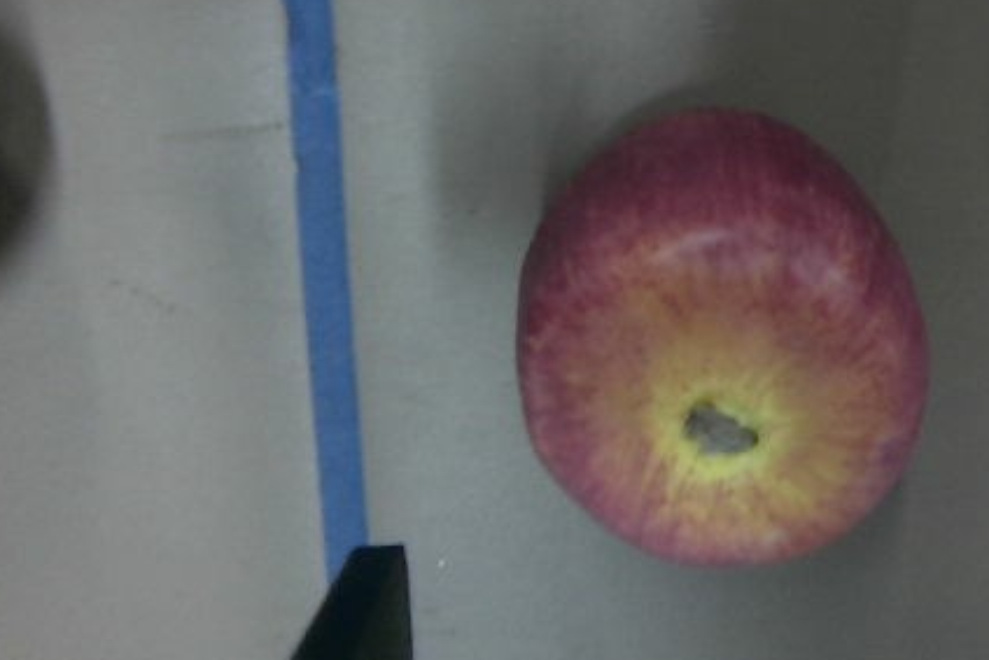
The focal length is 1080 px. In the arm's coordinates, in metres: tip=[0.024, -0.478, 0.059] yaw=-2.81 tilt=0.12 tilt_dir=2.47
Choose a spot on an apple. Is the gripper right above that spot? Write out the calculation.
Apple: pixel (721, 334)
Spot straight below the gripper: (717, 505)
Gap right in the image ≈ 0.001 m
Gap up in the image ≈ 0.030 m
Image right, in the arm's axes = (cos(yaw), sin(yaw)) = (cos(-2.81), sin(-2.81)) = (-0.946, -0.326)
Image up, in the arm's axes = (-sin(yaw), cos(yaw)) = (0.326, -0.946)
Move = gap right * image right + gap up * image up = 0.001 * (-0.946, -0.326) + 0.030 * (0.326, -0.946) = (0.009, -0.029) m
Target = tip + move = (0.024, -0.478) + (0.009, -0.029) = (0.033, -0.507) m
Distance to move = sqrt(0.009^2 + (-0.029)^2) = 0.030 m
Lined up (within 0.02 m)? 0.030 >= 0.02, so no
